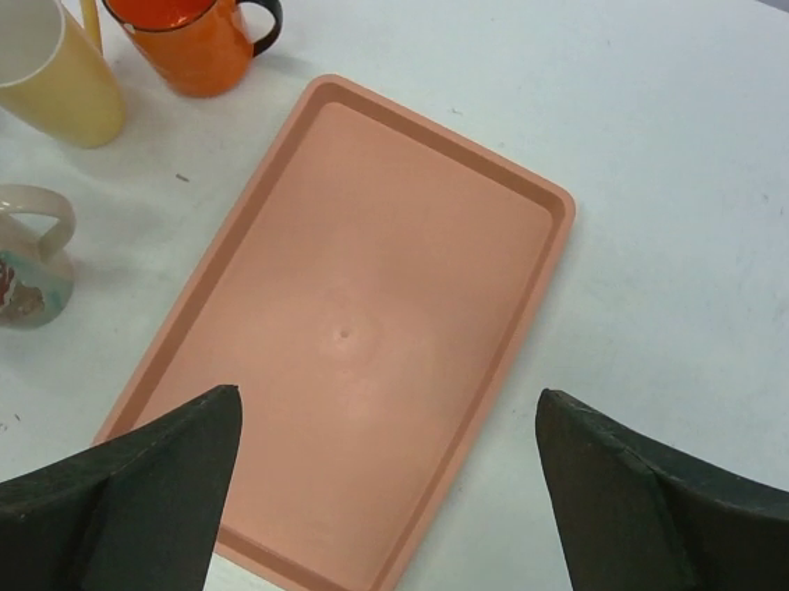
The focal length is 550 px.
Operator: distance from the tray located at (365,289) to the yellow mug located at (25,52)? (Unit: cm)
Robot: 30.4 centimetres
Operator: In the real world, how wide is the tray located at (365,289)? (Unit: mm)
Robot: 229 millimetres
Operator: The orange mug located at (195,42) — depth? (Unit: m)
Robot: 0.390 metres
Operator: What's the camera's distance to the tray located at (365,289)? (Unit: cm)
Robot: 41.1 centimetres
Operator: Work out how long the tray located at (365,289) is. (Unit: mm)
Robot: 340 millimetres
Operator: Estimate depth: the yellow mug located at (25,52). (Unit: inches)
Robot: 15.7 inches
